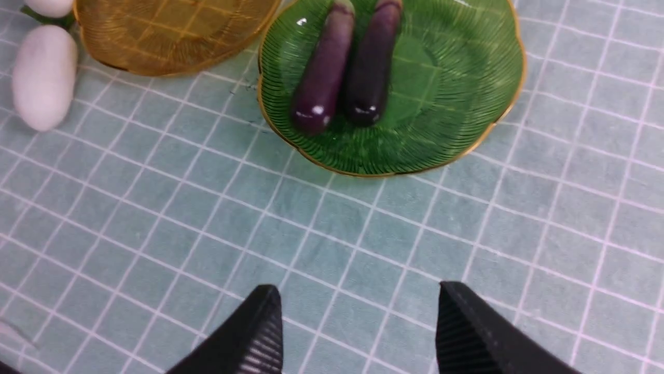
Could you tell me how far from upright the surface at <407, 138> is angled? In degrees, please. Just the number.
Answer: 85
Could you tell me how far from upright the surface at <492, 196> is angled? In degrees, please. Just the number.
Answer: 90
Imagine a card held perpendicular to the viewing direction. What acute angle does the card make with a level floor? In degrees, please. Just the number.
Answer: 24
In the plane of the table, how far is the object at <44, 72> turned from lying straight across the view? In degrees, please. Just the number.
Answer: 87
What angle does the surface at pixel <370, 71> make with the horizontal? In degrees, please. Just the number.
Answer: 15
